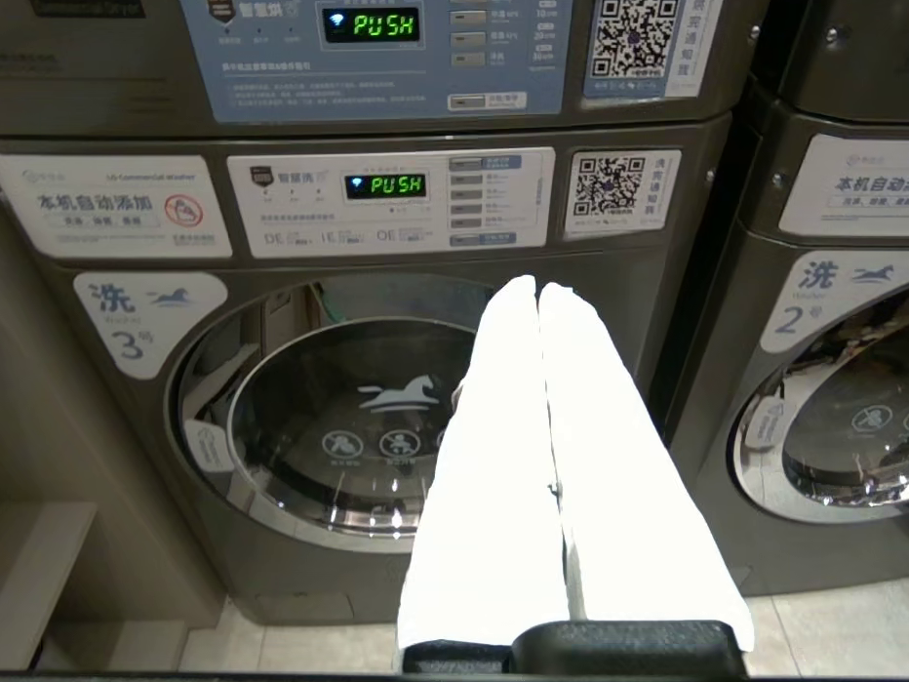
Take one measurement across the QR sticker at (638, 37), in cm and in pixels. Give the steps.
Real size ≈ 6.1 cm
Edge pixels: (596, 34), (671, 40)
Size in pixels = √((671 - 596)² + (40 - 34)²) = 75 px
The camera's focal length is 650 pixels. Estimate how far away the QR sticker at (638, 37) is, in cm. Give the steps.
Depth = focal length · real size / size in pixels = 650 · 6.1 / 75 = 52.9 cm
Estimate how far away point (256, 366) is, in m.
0.726
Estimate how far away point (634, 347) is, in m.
0.758
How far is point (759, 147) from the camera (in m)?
0.632
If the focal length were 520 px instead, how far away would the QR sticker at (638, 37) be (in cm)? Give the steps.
Depth = focal length · real size / size in pixels = 520 · 6.1 / 75 = 42.3 cm
